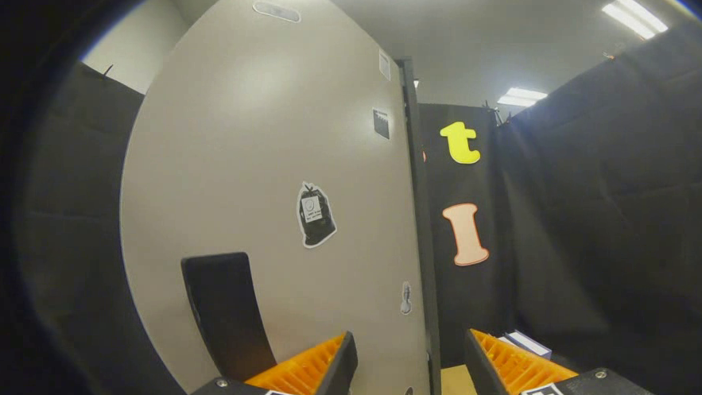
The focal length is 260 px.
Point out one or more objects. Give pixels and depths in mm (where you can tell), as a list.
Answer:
- cabinet door (269, 190)
- black cloth wall (635, 230): 400 mm
- dark curved handle (226, 314)
- small white box (529, 343): 376 mm

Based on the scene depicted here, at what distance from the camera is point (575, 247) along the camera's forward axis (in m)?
0.658

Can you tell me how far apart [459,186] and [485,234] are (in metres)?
0.279

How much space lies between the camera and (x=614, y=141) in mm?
485

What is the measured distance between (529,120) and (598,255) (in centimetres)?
75.4

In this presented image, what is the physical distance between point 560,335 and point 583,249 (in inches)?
16.62

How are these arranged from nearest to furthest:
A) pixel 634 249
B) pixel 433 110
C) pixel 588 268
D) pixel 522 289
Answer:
pixel 634 249, pixel 588 268, pixel 522 289, pixel 433 110

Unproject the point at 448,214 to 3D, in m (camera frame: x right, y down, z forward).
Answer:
(0.417, 0.083, 1.060)

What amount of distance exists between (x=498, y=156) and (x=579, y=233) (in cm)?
63.4

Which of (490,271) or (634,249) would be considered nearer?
(634,249)

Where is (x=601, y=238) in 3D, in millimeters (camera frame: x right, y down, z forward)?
(798, 128, 542)

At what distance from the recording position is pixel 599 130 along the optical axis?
55.3cm

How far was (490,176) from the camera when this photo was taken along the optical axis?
1108mm

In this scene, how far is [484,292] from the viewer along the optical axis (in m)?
0.926

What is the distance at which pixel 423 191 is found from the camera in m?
0.368

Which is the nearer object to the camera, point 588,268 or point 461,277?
point 588,268

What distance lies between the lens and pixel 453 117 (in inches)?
48.35

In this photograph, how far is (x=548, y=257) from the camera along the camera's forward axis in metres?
0.783
